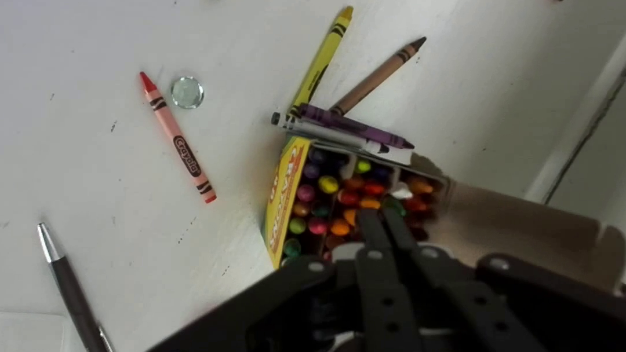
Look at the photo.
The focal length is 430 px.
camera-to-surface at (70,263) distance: 10.6 inches
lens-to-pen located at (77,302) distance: 10.6 inches
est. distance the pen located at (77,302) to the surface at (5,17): 6.9 inches
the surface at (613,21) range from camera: 12.8 inches
